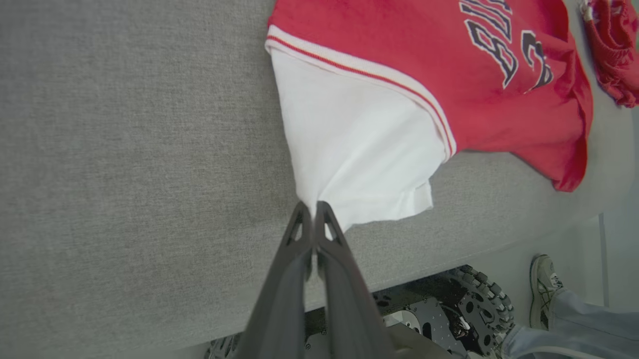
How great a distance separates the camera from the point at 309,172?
0.128 meters

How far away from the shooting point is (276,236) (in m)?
0.173

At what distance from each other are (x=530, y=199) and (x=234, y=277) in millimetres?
349

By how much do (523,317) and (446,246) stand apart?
1007mm

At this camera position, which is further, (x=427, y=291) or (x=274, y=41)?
(x=427, y=291)

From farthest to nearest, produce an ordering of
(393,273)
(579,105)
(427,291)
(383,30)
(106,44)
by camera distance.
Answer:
(427,291)
(579,105)
(393,273)
(383,30)
(106,44)

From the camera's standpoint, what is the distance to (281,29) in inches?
5.88

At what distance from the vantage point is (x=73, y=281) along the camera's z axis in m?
0.130

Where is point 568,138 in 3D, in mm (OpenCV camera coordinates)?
(300, -61, 282)

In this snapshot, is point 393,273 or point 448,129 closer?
point 448,129

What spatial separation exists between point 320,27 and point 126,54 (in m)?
0.116

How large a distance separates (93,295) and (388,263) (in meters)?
0.208

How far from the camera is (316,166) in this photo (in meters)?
0.130

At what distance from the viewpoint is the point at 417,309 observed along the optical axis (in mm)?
524

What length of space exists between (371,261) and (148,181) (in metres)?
0.171

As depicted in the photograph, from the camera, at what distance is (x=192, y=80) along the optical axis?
0.472 feet

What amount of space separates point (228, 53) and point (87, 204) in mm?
119

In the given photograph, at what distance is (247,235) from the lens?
16.5 centimetres

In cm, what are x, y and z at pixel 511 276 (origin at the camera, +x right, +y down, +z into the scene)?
(69.0, 31.6, 85.9)

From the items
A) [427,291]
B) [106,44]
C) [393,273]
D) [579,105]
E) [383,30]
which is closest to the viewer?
[106,44]

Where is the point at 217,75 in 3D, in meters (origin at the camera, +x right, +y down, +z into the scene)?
(-0.064, -0.071, 0.149)

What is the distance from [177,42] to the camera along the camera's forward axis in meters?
0.141

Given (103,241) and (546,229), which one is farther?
(546,229)
